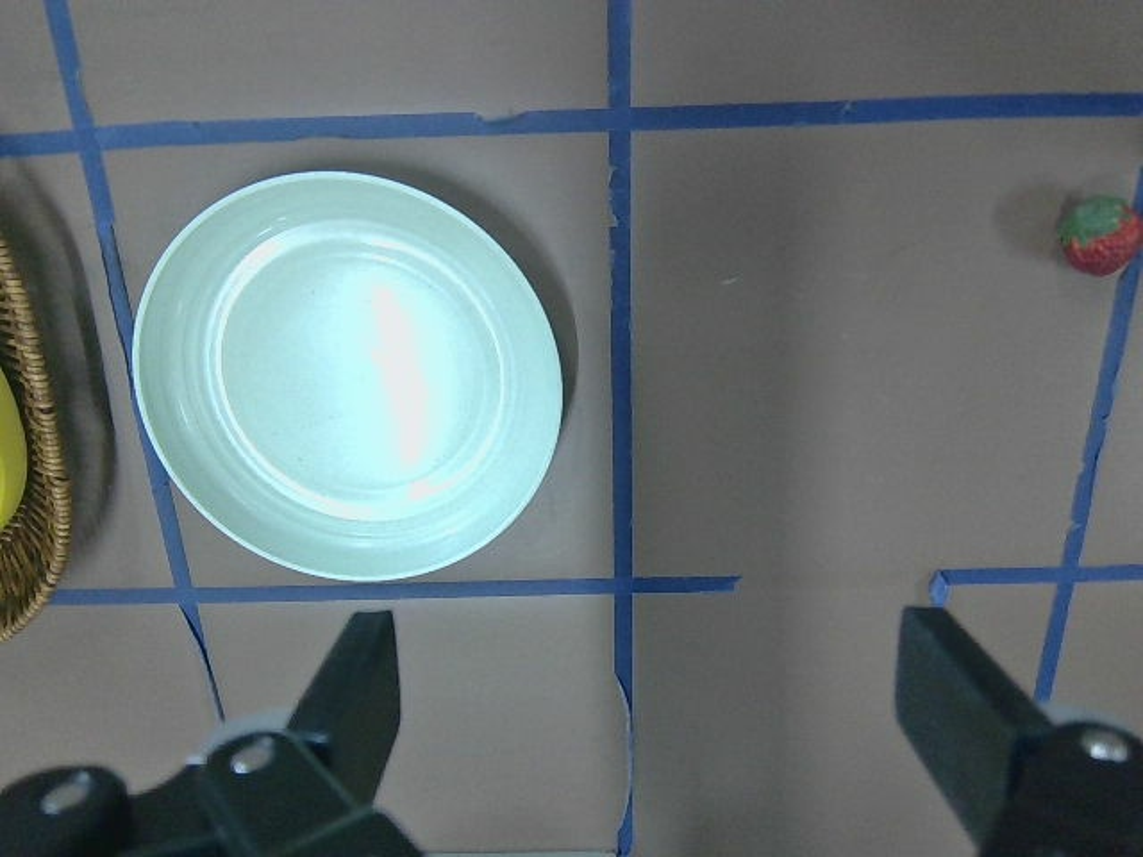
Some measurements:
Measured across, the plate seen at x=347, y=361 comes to 19.7 centimetres.
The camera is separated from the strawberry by 35.5 centimetres.
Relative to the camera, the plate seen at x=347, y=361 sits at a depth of 39.9 centimetres.
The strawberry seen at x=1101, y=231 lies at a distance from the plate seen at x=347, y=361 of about 34.0 centimetres.
